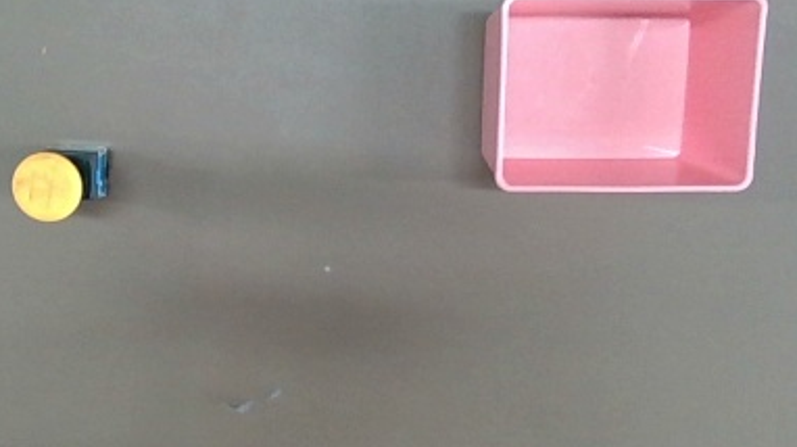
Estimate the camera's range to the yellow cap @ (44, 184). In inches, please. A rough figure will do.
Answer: 18
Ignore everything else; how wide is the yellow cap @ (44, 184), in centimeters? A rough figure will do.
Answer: 4
